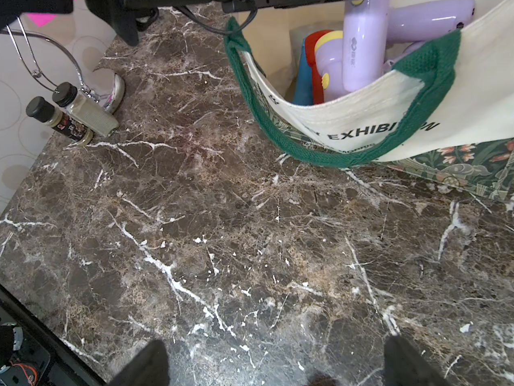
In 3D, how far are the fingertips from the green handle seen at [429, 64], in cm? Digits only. 15.8
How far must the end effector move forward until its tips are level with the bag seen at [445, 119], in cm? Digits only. 16.2
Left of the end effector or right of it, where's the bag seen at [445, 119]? right
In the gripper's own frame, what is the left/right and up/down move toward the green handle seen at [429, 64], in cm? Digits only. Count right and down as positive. (8.4, -8.2)
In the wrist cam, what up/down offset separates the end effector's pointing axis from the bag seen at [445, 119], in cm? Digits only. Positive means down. -4.2
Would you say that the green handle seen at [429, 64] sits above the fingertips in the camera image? yes
